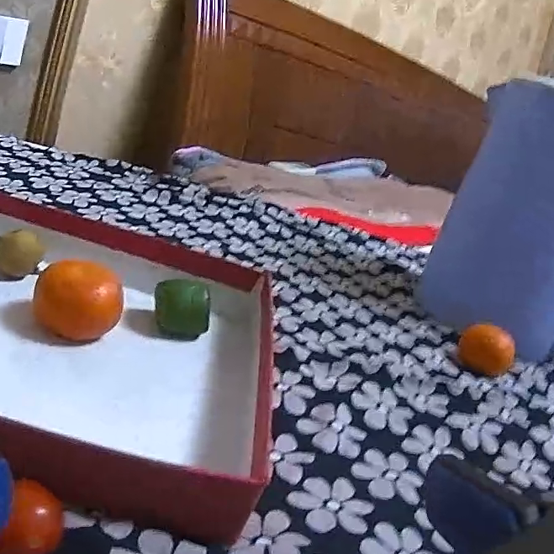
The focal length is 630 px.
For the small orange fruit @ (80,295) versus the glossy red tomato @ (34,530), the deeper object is the small orange fruit.
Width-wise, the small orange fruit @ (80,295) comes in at 0.045 m.
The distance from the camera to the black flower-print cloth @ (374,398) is 0.337 m.
